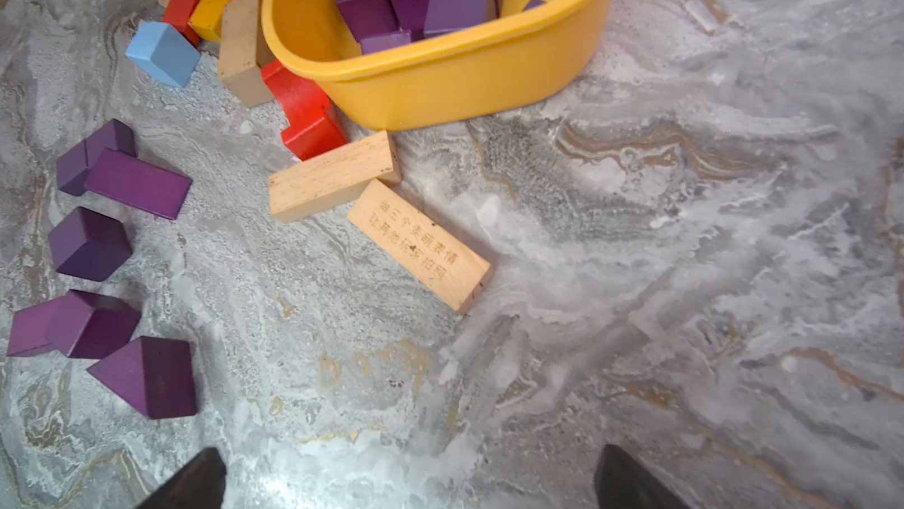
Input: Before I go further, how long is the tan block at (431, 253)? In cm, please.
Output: approximately 7.6 centimetres
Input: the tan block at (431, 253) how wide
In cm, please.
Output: approximately 2.4 centimetres
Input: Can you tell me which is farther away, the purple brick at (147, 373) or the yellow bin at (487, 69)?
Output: the purple brick
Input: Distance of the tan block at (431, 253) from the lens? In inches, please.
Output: approximately 6.9 inches
